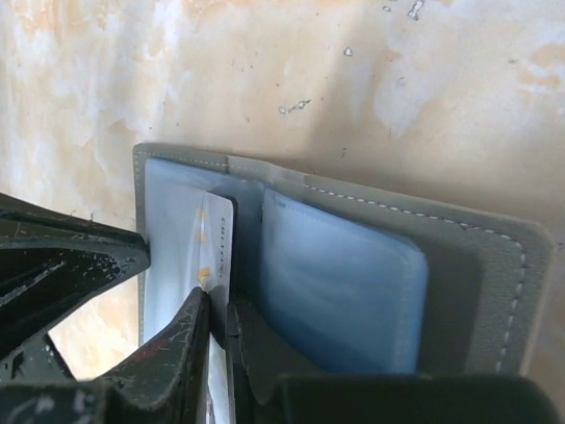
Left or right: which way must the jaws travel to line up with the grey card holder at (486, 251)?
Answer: Right.
